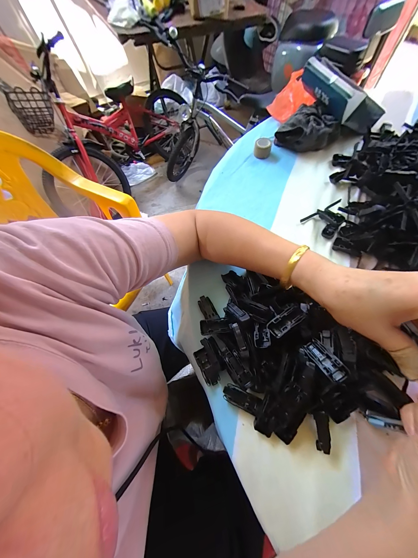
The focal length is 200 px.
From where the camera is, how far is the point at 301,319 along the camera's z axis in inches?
8.86

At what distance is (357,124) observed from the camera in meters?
0.44

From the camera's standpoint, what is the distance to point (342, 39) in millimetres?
1743

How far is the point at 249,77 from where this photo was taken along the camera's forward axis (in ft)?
6.18

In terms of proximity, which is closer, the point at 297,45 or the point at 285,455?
the point at 285,455

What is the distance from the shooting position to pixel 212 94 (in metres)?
2.17

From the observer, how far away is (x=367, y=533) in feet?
0.52

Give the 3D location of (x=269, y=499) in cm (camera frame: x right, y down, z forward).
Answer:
(6.7, 24.4, 21.7)

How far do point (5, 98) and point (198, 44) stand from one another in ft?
4.12

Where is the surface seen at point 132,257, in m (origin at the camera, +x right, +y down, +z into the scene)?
(-0.086, -0.024, 0.219)

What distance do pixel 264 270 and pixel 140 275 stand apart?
0.15 m

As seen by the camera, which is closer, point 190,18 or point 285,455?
point 285,455

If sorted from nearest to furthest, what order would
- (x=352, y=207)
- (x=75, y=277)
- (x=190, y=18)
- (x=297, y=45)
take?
(x=75, y=277), (x=352, y=207), (x=190, y=18), (x=297, y=45)

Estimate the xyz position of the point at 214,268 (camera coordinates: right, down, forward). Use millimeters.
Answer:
(9, -18, 326)

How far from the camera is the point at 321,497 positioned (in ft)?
0.68

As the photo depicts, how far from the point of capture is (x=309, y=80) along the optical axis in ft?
1.39

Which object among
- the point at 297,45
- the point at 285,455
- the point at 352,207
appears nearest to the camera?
the point at 285,455

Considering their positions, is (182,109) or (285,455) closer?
(285,455)

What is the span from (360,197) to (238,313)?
378 millimetres

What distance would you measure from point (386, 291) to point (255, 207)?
0.947 feet

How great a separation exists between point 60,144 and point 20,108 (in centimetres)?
21.7

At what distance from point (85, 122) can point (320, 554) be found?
6.335 feet

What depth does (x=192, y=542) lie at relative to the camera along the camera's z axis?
300 millimetres
